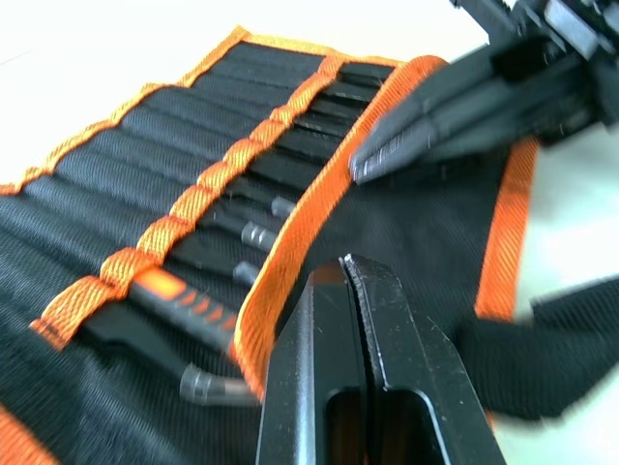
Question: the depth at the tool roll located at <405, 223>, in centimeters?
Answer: 13.0 cm.

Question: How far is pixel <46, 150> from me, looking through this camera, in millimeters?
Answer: 142 mm.

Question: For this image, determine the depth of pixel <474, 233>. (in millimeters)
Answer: 123 mm.

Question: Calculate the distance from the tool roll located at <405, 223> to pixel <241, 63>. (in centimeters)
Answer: 12.8 cm.

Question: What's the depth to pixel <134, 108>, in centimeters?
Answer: 16.4 cm.

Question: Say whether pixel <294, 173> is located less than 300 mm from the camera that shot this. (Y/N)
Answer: Y.

